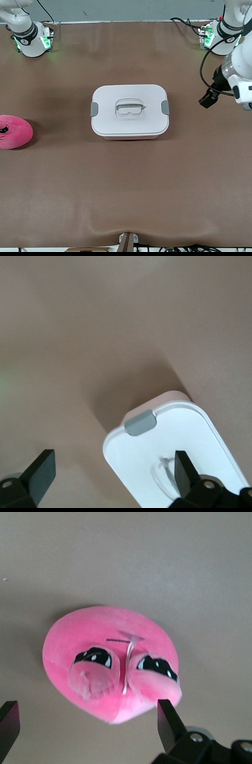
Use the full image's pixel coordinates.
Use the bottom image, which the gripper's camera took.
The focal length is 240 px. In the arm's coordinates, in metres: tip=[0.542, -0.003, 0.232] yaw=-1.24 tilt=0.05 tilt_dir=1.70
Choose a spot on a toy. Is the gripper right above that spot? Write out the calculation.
Toy: at (109, 648)
Spot straight below the gripper: (93, 684)
Error right in the image ≈ 0.013 m
Error up in the image ≈ 0.019 m
Image right, in the arm's axes = (cos(yaw), sin(yaw)) = (cos(-1.24), sin(-1.24)) = (0.325, -0.946)
Image up, in the arm's axes = (-sin(yaw), cos(yaw)) = (0.946, 0.325)
Move = error right * image right + error up * image up = 0.013 * (0.325, -0.946) + 0.019 * (0.946, 0.325) = (0.022, -0.006) m
Target = tip + move = (0.542, -0.003) + (0.022, -0.006) = (0.564, -0.009) m
Distance to move = sqrt(0.022^2 + (-0.006)^2) = 0.023 m
Lined up (within 0.02 m)? 0.023 >= 0.02, so no
